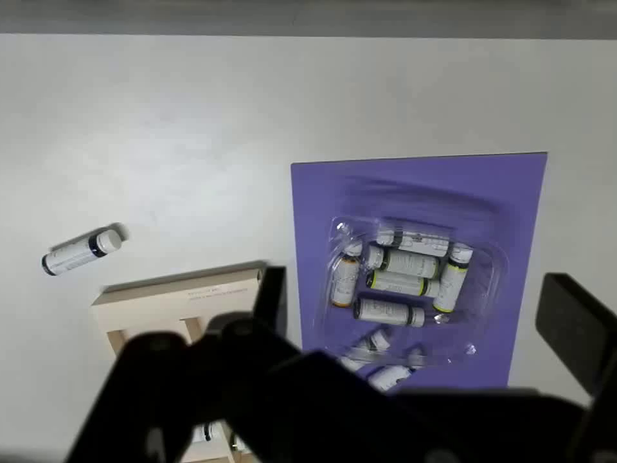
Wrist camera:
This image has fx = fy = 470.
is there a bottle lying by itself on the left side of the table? Yes, one bottle is lying on its own there.
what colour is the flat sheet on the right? The sheet is purple.
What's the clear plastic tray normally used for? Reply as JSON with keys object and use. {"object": "clear plastic tray", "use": "holding small items together"}
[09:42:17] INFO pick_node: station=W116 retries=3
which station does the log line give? Station W116
I want to know how far the loose bottle at (81, 251) is from the camera. Use a full sentence. From the viewpoint of this photo, the loose bottle at (81, 251) is 48.4 centimetres away.
